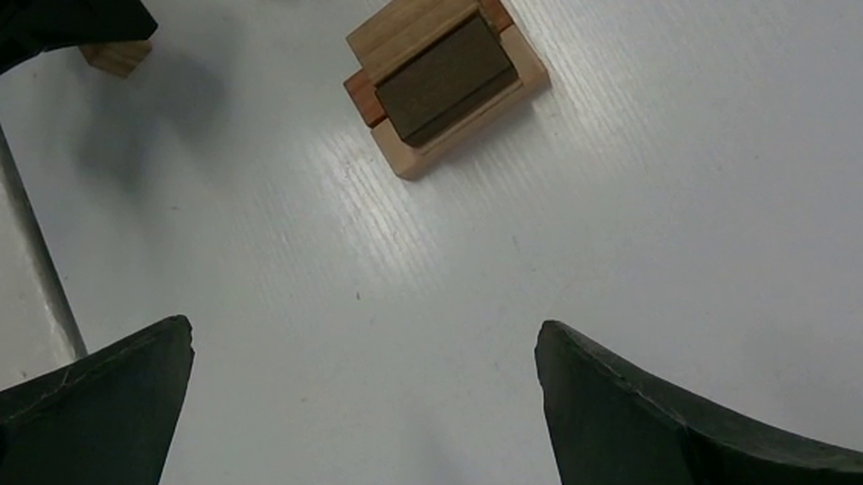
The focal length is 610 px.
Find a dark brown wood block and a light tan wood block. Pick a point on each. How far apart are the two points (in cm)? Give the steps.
Dark brown wood block: at (466, 69), depth ≈ 26.7 cm
Light tan wood block: at (438, 3), depth ≈ 27.3 cm
Offset in the image plane ≈ 3.4 cm
Depth offset = 27.3 - 26.7 = 0.6 cm
Distance = sqrt(offset in the image plane^2 + depth offset^2) = sqrt(3.4^2 + 0.6^2) = 3.5 cm
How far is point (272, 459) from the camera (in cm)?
35.0
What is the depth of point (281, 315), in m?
0.350
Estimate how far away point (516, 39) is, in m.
0.290
